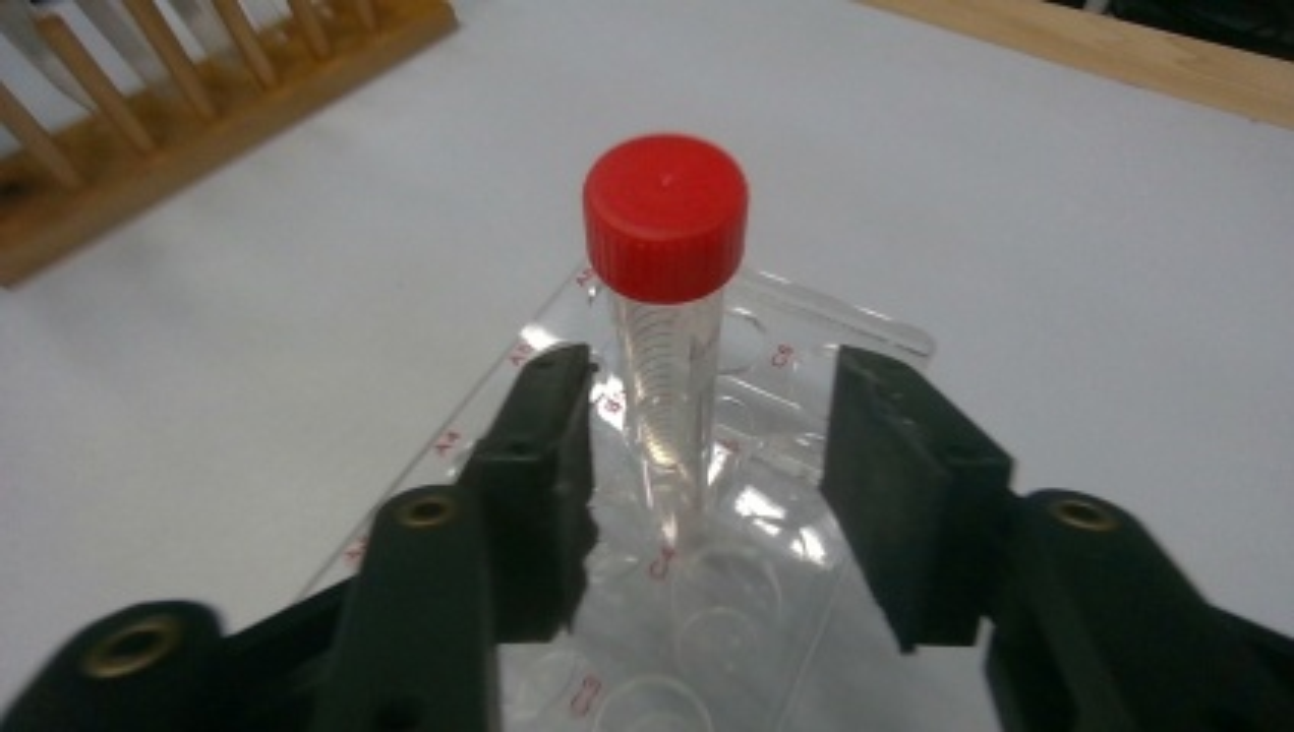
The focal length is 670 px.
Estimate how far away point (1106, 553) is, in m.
0.062
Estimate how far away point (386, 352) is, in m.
0.232
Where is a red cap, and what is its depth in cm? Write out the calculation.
Location: (666, 181)
Edges: (665, 135), (665, 303)
Size in pixels = 303 − 135 = 168 px
True size ≈ 2.2 cm
Depth = focal length × true size / size in pixels = 670 × 2.2 / 168 = 8.8 cm
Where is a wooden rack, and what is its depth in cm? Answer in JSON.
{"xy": [93, 172], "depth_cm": 27.9}
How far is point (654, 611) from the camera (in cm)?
17.2
